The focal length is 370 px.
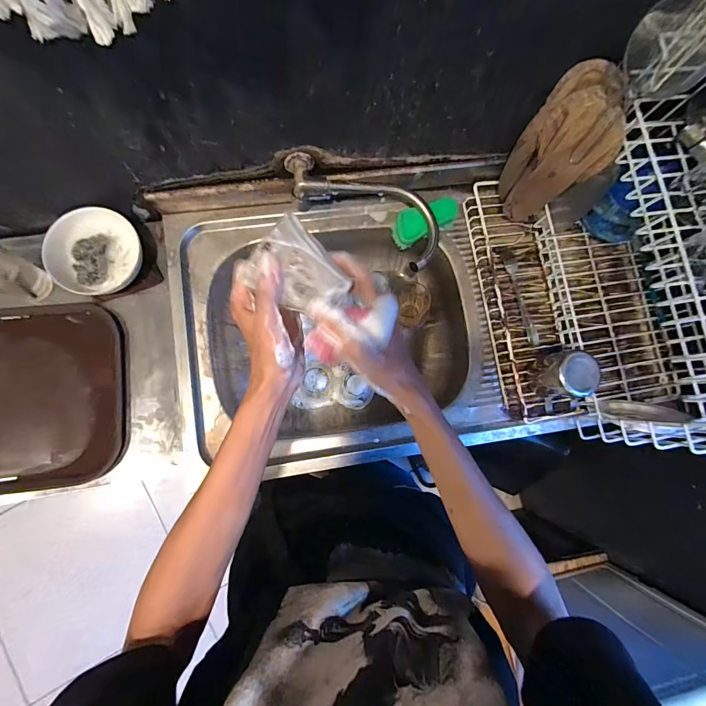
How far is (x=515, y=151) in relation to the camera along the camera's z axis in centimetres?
60.3

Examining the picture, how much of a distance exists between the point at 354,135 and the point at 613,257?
1.755 ft

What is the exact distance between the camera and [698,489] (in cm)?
69.4

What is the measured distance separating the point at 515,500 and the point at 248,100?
4.688 ft

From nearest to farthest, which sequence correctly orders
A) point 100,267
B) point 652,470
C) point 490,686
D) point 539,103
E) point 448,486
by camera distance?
point 490,686, point 448,486, point 539,103, point 100,267, point 652,470

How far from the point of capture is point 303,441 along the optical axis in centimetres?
64.1

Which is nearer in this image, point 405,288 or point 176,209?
point 176,209

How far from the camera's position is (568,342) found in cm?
66.2

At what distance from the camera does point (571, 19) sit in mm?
416

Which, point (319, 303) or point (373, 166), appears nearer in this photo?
point (319, 303)

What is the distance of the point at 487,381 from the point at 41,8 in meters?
0.689

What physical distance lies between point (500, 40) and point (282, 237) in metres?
0.387

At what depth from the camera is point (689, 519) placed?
723 millimetres

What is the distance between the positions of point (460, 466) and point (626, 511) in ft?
2.657

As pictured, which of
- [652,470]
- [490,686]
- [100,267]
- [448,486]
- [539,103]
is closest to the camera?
[490,686]

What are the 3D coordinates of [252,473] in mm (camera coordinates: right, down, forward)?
(-96, 116, 352)

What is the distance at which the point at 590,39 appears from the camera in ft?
1.445

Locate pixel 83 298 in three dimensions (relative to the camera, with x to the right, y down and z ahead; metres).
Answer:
(-0.503, -0.102, 0.682)

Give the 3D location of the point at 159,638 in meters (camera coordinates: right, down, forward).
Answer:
(-0.161, 0.237, 0.304)

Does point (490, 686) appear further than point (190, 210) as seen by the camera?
No

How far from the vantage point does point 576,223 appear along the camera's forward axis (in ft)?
2.275

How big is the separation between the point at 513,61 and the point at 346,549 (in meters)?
0.640

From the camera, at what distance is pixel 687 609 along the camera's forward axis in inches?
29.39
